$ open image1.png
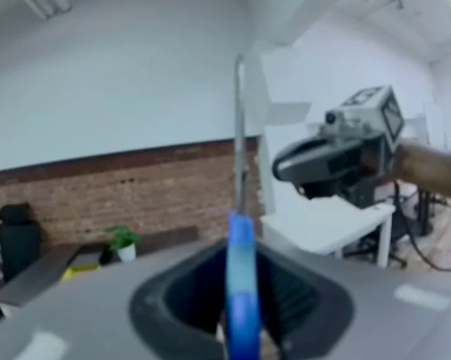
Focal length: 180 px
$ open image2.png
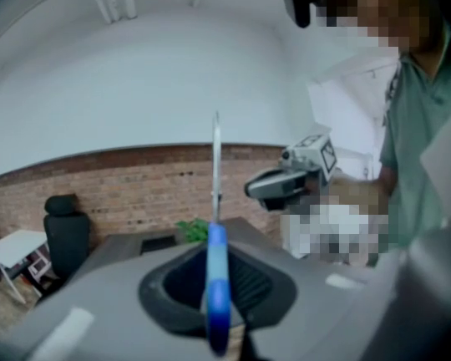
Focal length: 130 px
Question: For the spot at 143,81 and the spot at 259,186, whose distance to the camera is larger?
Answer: The spot at 143,81, it's more distant.

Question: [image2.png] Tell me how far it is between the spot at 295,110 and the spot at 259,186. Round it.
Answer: 1.3 m

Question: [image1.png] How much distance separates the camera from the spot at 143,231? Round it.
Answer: It's roughly 1.3 m from the lens.

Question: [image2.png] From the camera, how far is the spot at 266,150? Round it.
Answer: 1.2 m.

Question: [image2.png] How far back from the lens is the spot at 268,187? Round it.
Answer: Looks like 0.2 m.

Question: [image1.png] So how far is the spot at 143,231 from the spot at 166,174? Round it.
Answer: 0.5 m

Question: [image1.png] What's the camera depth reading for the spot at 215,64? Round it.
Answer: Maybe 1.2 m.

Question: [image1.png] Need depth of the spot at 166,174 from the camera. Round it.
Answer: Around 1.3 m.

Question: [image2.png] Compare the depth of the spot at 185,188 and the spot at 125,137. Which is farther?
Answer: That would be the spot at 185,188.

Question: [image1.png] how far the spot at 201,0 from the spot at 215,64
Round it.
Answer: They're about 0.7 m apart.

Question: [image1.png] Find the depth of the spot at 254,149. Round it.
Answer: Roughly 1.5 m.

